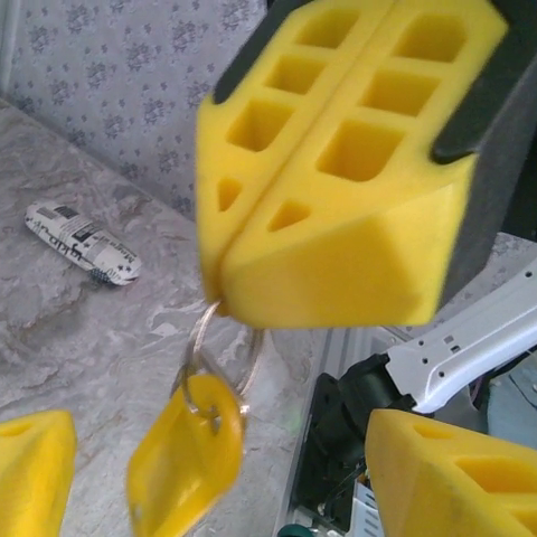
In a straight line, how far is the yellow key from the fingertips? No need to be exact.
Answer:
2 cm
